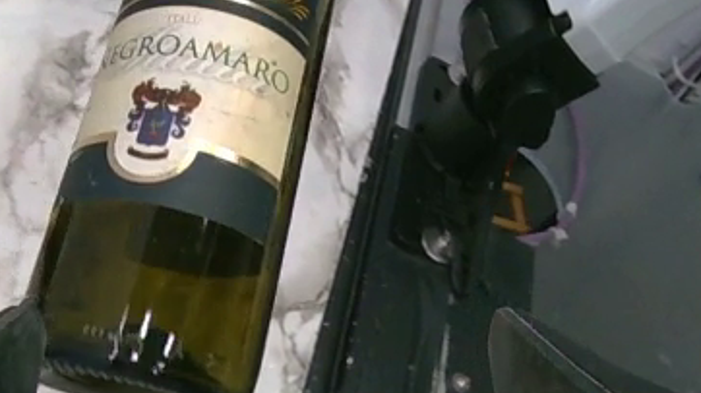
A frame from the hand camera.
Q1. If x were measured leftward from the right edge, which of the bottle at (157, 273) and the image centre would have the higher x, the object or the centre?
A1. the object

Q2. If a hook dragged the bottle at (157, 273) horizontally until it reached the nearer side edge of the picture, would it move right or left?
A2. left

